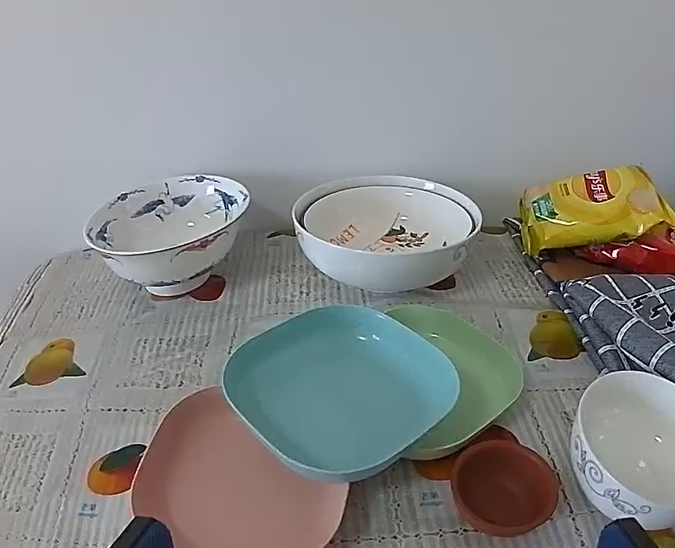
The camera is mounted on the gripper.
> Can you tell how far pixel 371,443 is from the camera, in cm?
around 31.1 cm
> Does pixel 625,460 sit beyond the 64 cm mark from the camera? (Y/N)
N
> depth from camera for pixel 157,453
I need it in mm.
around 323 mm
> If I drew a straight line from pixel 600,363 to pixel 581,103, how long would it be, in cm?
around 37.7 cm
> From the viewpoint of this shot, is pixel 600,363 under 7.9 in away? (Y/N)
N
